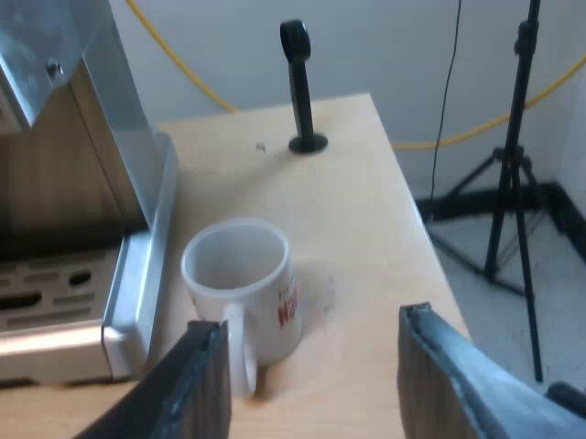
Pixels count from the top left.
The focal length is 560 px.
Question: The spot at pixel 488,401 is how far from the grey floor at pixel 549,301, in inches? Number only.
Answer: 58.5

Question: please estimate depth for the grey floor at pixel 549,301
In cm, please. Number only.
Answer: 143.0

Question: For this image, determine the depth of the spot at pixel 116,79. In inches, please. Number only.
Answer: 19.6

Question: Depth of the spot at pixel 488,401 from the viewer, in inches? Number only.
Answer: 3.2

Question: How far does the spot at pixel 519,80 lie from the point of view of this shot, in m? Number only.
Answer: 1.082

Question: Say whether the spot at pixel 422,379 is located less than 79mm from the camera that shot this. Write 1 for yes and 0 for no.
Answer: 0

